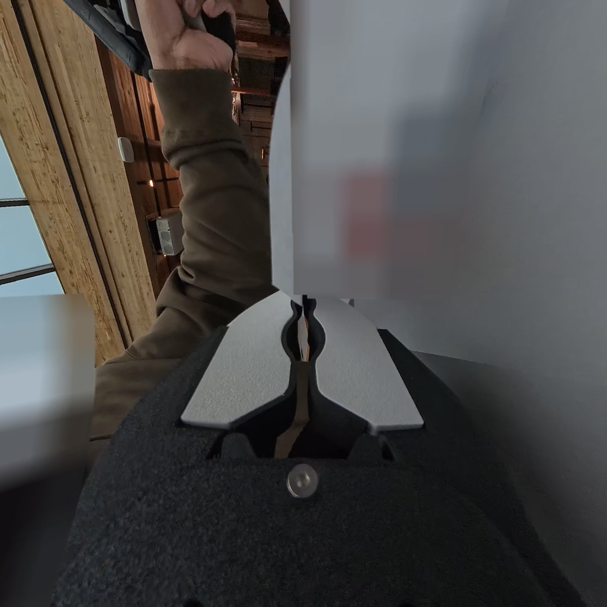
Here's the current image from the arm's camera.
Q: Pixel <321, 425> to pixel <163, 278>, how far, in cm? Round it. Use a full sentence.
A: The segment joining pixel <321, 425> and pixel <163, 278> has a length of 523 centimetres.
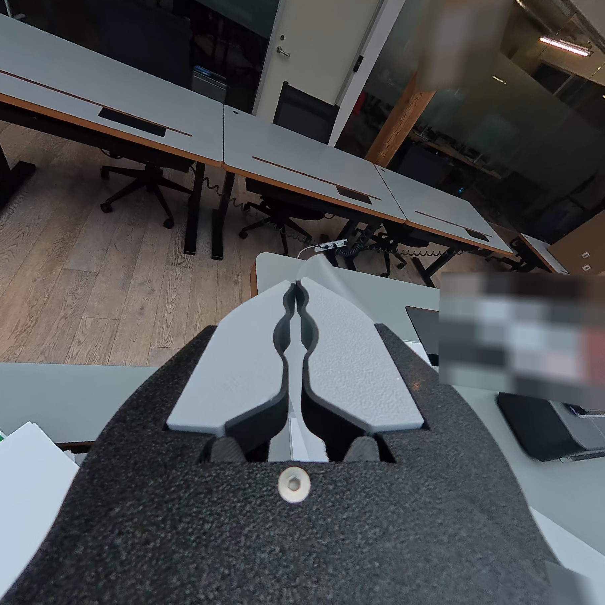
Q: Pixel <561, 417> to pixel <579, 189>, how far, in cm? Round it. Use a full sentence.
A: The segment joining pixel <561, 417> and pixel <579, 189> has a length of 706 centimetres.
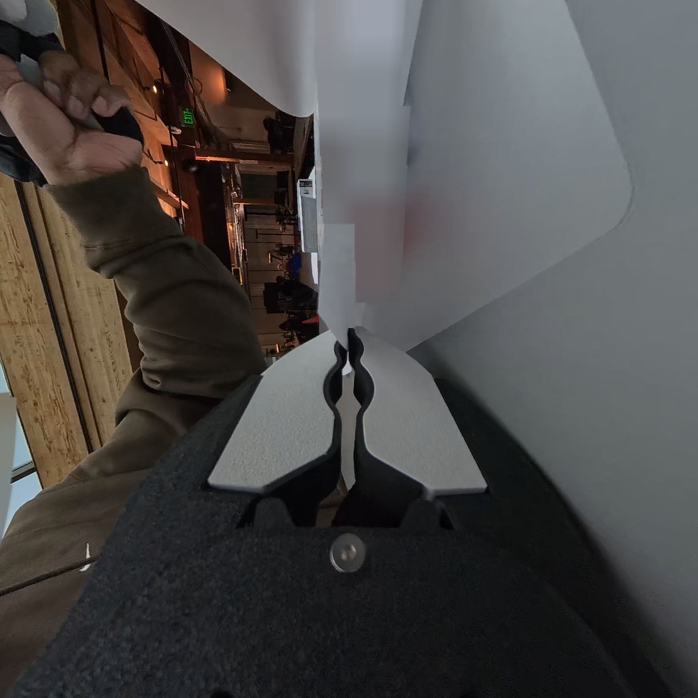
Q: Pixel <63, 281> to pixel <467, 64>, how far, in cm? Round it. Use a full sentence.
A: The segment joining pixel <63, 281> and pixel <467, 64> has a length of 420 centimetres.
